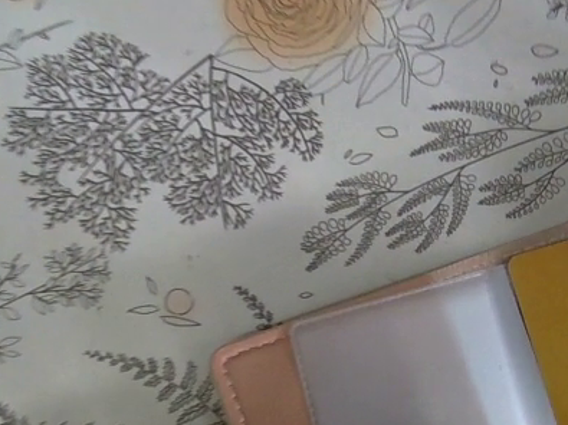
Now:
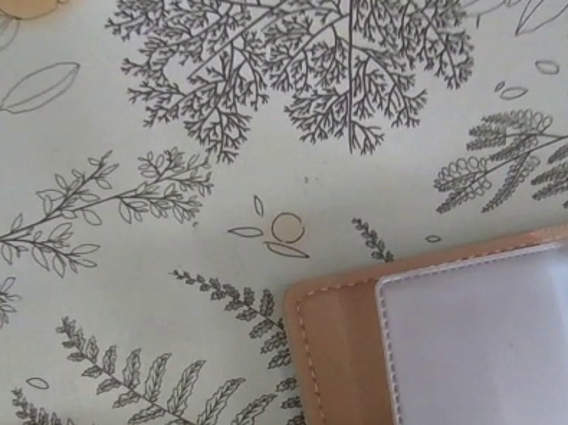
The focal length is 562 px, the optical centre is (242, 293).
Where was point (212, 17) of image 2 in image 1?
[92, 126]
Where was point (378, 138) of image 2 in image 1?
[248, 213]
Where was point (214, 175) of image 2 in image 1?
[111, 264]
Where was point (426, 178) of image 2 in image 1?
[293, 243]
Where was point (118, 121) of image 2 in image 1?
[23, 227]
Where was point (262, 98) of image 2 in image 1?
[144, 191]
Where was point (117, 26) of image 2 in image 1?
[12, 144]
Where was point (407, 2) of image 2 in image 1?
[259, 90]
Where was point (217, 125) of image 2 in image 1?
[108, 220]
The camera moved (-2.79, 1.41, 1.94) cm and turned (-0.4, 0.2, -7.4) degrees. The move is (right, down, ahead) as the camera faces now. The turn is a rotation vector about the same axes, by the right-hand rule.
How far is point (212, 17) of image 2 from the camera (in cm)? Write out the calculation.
Same point in image 1: (92, 126)
Lens distortion: small
Without the rotation = (92, 126) rotated by (0.4, -0.2, 7.4) degrees = (113, 103)
Disparity in x = 113 - 212 = -99 px
Pixels from centre = 113 - 242 = -129 px
Depth = (focal length * move right - pixels from centre * move ahead) / disparity = (562 * (-2.79) - (-129) * 1.94) / (-99) = (-1567.98 - (-250.26)) / (-99) = -1317.72 / (-99) = 13.3 cm
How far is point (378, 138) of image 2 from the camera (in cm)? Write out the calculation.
Same point in image 1: (248, 213)
Lens distortion: small
Without the rotation = (248, 213) rotated by (0.4, -0.2, 7.4) degrees = (257, 210)
Disparity in x = 257 - 378 = -121 px
Pixels from centre = 257 - 242 = 15 px
Depth = (focal length * move right - pixels from centre * move ahead) / disparity = (562 * (-2.79) - 15 * 1.94) / (-121) = (-1567.98 - 29.1) / (-121) = -1597.08 / (-121) = 13.2 cm
